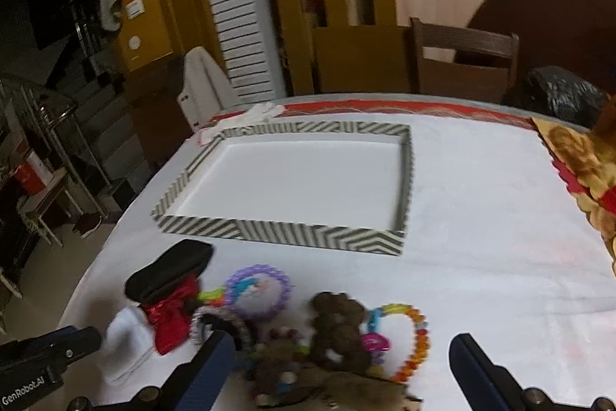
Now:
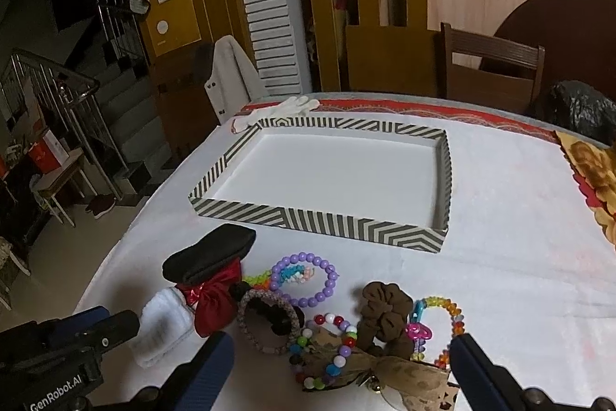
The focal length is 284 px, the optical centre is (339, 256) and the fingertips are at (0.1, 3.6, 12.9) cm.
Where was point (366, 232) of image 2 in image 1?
[320, 238]
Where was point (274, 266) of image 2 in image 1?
[228, 281]
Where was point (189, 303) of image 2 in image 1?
[151, 321]
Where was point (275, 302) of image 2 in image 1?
[225, 318]
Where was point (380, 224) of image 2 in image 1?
[333, 229]
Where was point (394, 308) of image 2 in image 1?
[346, 319]
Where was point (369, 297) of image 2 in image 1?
[320, 309]
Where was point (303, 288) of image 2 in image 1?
[257, 302]
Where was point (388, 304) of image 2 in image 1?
[340, 315]
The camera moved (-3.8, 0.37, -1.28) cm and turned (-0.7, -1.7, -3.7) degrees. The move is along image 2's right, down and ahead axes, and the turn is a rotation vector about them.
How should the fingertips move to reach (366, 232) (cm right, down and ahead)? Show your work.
In image 1: (320, 238)
Lens distortion: small
With the camera's turn undone = (320, 238) rotated by (0.7, 1.7, 3.7) degrees = (330, 234)
Parallax in x = 330 - 366 = -36 px
Pixels from centre = 330 - 339 = -9 px
Depth = (focal length · move right - pixels from centre · move ahead) / parallax = (284 · (-3.8) - (-9) · (-1.28)) / (-36) = (-1079.2 - 11.52) / (-36) = -1090.72 / (-36) = 30.3 cm
Right of the camera = (x - centre x) · depth / focal length = (366 - 339) · 30.3 / 284 = 2.9 cm
Down from the camera = (y - centre y) · depth / focal length = (232 - 256) · 30.3 / 284 = -2.6 cm
From the fingertips = (right, down, depth) - fingertips = (2.9, -2.6, 30.3) - (0.1, 3.6, 12.9) = (2.8, -6.2, 17.4) cm
Between the fingers? no
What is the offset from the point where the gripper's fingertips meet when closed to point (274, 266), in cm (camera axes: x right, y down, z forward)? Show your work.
In image 1: (228, 281)
Lens distortion: too large to triangulate
Depth ≈ 28.3 cm
Right of the camera ≈ -6.7 cm
Down from the camera ≈ 1.0 cm
From the fingertips = (right, down, depth) - fingertips = (-6.7, 1.0, 28.3) - (0.1, 3.6, 12.9) = (-6.8, -2.6, 15.4) cm
Between the fingers? no
